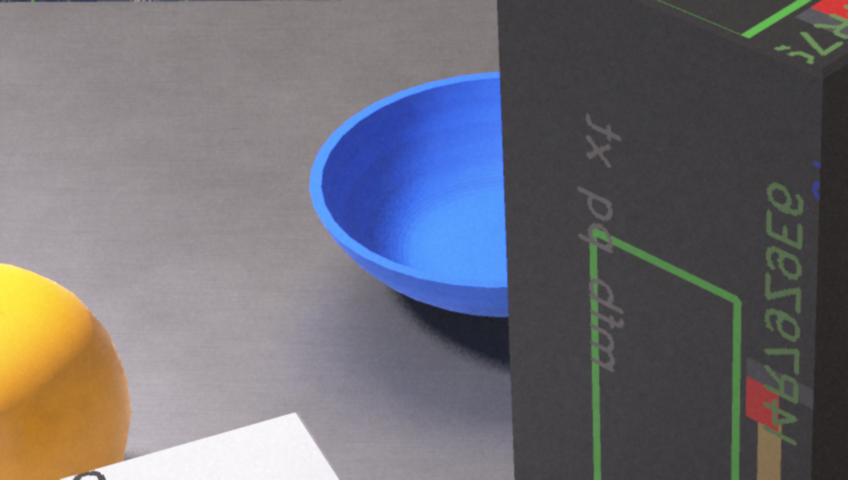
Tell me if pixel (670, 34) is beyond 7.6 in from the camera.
yes

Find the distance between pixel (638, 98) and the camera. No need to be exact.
16 in

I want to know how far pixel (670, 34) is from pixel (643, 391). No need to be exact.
2 in

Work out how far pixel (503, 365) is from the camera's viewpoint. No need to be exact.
31 in

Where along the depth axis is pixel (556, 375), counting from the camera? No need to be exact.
18 in

